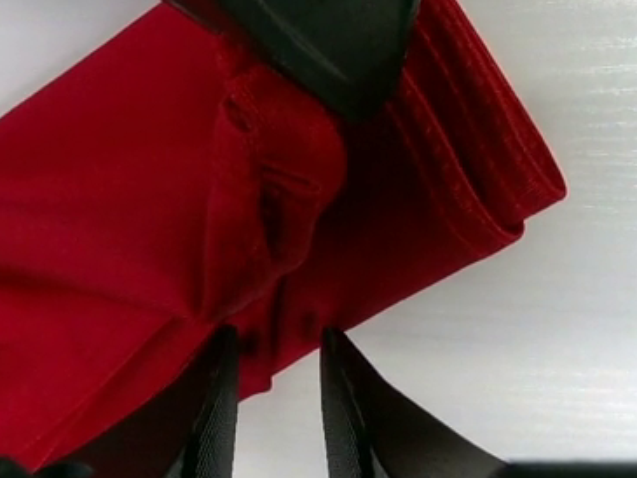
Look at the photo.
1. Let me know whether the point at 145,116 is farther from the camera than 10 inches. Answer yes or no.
No
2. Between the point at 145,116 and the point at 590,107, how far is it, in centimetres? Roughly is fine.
Just about 9 centimetres.
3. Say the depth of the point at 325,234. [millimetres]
That's 143 millimetres.
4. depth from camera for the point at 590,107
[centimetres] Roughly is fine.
About 13 centimetres.
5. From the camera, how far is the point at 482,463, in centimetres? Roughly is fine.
It's 8 centimetres away.
